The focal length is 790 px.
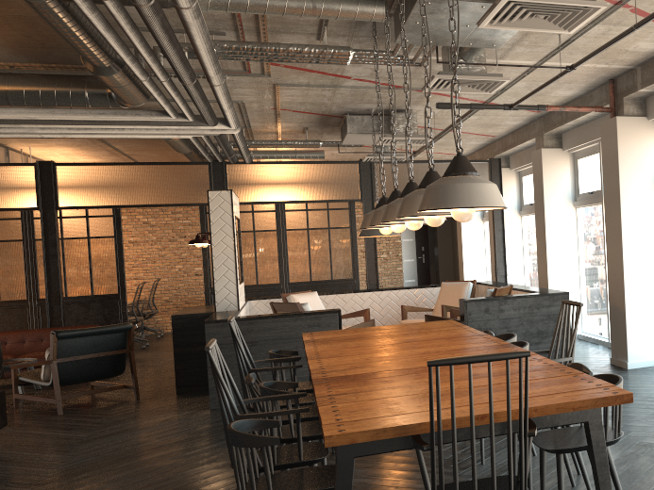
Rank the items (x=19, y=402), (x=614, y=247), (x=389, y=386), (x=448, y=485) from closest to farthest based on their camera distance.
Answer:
(x=448, y=485)
(x=389, y=386)
(x=614, y=247)
(x=19, y=402)

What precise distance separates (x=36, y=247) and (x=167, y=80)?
7.26 m

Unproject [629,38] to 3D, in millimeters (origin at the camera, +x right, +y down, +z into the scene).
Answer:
(2414, -1775, 6283)

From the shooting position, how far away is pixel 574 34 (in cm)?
625

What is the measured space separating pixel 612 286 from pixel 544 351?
3.62 meters

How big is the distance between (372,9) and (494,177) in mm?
7769

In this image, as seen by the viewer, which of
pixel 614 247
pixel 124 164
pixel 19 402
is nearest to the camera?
pixel 614 247

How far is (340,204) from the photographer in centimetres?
1349

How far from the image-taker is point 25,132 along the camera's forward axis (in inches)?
364

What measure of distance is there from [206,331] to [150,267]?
914 cm

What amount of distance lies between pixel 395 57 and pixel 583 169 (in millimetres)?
4798

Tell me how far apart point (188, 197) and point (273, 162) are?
1186 millimetres

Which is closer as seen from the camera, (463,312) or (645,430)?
(645,430)

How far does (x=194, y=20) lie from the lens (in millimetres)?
4876

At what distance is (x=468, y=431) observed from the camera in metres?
3.12

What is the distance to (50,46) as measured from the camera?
24.1 feet

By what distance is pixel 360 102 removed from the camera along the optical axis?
960 centimetres

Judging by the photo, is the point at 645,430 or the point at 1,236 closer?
the point at 645,430

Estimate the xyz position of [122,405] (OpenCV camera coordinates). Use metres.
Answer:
(-1.85, 1.58, 8.96)

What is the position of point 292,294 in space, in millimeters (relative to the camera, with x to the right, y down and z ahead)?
(-394, 629, 10842)

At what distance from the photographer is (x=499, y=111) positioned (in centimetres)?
1013

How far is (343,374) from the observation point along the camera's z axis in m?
4.20

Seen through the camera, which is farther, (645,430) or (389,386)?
(645,430)
